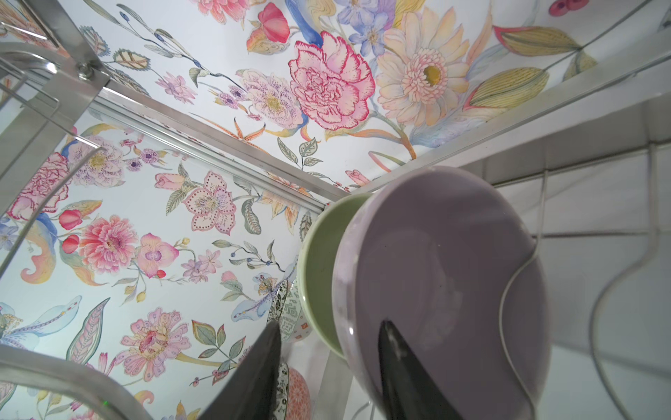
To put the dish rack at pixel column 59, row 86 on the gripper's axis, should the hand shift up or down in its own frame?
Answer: up
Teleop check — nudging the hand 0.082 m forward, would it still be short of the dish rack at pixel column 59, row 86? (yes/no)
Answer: yes
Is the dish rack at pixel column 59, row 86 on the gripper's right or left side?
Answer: left
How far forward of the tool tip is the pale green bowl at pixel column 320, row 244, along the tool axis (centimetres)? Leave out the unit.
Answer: 7
